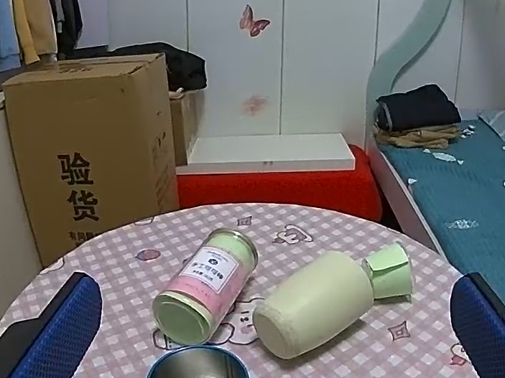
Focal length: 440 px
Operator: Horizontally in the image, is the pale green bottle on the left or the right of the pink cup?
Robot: right
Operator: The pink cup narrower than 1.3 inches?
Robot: no
